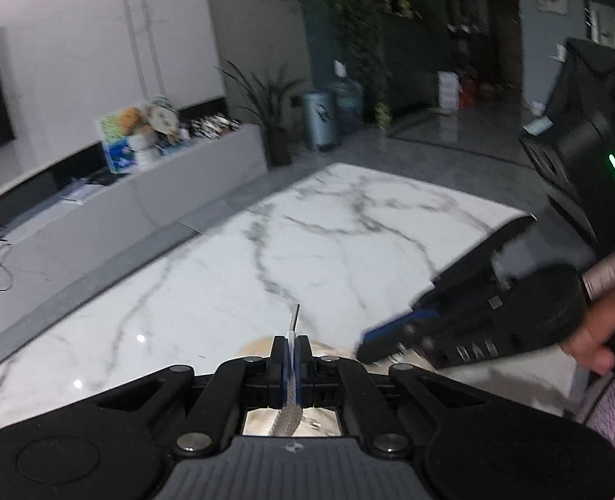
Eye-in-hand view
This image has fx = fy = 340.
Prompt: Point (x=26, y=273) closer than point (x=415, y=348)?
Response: Nope.

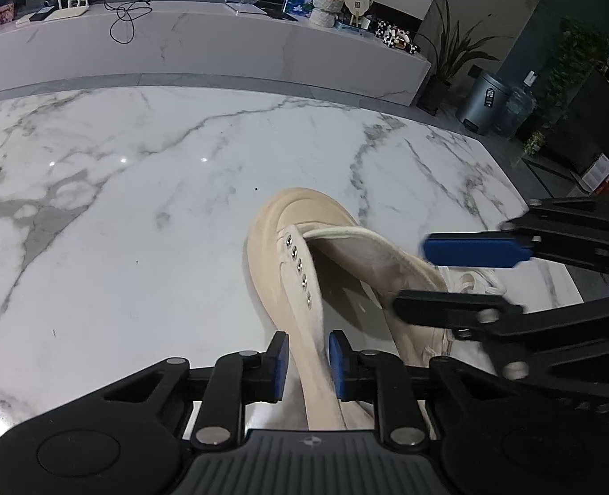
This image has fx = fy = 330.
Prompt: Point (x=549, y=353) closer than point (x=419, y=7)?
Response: Yep.

